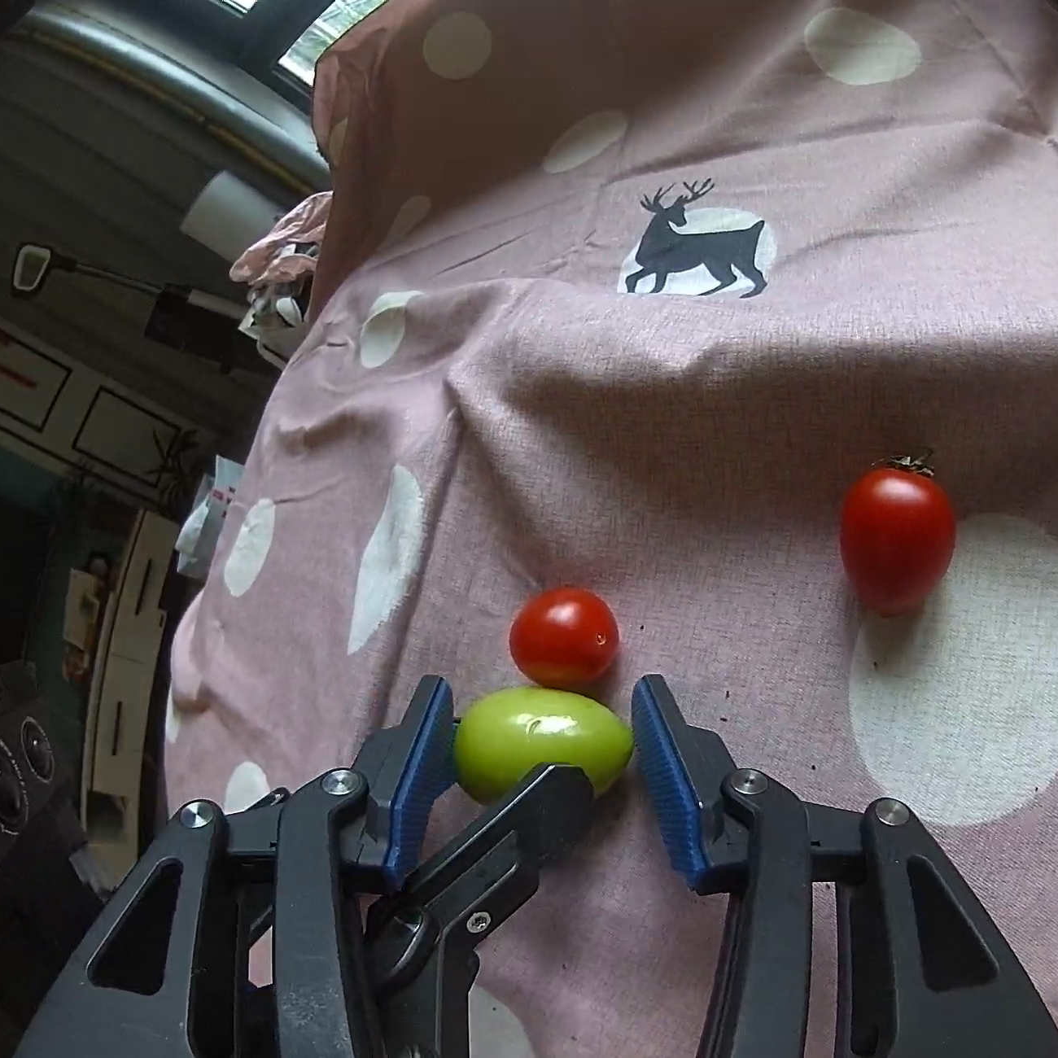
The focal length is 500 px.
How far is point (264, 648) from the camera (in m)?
0.249
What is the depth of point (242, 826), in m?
0.067
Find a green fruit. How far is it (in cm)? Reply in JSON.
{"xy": [518, 729], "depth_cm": 10.9}
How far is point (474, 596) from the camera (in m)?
0.154
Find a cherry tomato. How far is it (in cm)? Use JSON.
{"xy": [898, 523], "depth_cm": 8.1}
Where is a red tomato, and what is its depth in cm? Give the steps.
Location: (564, 637)
Endpoints: (509, 638), (618, 638)
Apparent size = 618 - 509 = 109 px
Physical size: about 2.8 cm
Depth = focal length * physical size / apparent size = 500 * 2.8 / 109 = 12.8 cm
